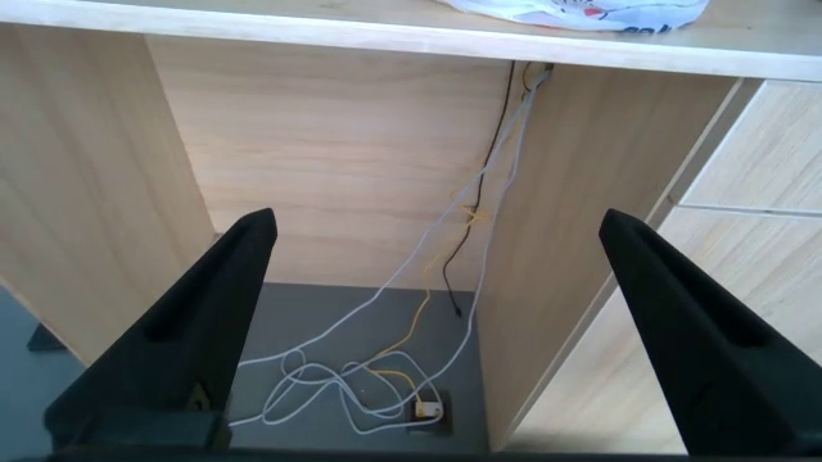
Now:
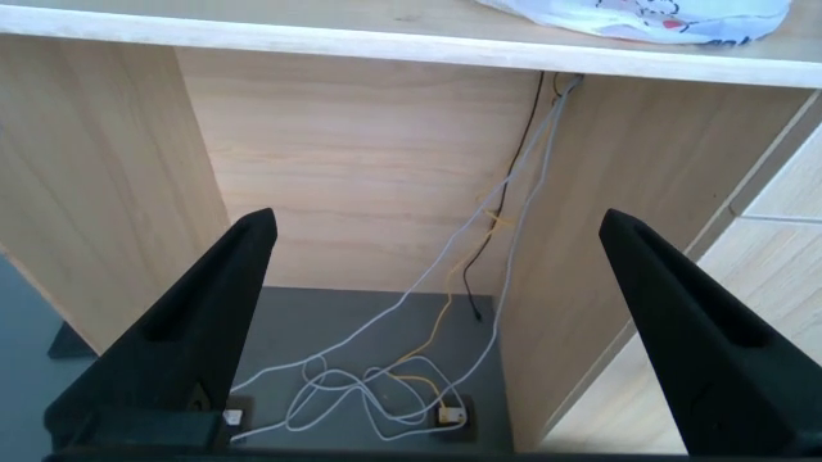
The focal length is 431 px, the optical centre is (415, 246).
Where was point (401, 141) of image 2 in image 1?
[375, 136]
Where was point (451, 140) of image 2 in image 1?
[425, 135]
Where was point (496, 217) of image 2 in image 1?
[473, 213]
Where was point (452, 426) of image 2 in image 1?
[428, 420]
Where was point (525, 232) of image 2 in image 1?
[502, 228]
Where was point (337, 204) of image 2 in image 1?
[315, 199]
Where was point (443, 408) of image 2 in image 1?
[420, 403]
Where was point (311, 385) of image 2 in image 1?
[289, 379]
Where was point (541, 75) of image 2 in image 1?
[508, 69]
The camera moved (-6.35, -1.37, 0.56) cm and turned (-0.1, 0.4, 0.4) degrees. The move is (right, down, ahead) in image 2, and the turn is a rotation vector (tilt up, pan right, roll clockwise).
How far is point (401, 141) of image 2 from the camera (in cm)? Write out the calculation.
Same point in image 1: (375, 136)
Lens distortion: small
With the camera's turn undone = (375, 136) rotated by (0.1, -0.4, -0.4) degrees = (371, 135)
Disparity in x = 371 - 401 = -30 px
Pixels from centre = 371 - 415 = -44 px
Depth = (focal length * move right - pixels from centre * move ahead) / disparity = (431 * (-6.35) - (-44) * 0.56) / (-30) = (-2736.85 - (-24.64)) / (-30) = -2712.21 / (-30) = 90.4 cm
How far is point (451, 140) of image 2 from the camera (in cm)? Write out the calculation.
Same point in image 1: (425, 135)
Lens distortion: small
With the camera's turn undone = (425, 135) rotated by (0.1, -0.4, -0.4) degrees = (421, 134)
Disparity in x = 421 - 451 = -30 px
Pixels from centre = 421 - 415 = 6 px
Depth = (focal length * move right - pixels from centre * move ahead) / disparity = (431 * (-6.35) - 6 * 0.56) / (-30) = (-2736.85 - 3.36) / (-30) = -2740.21 / (-30) = 91.3 cm
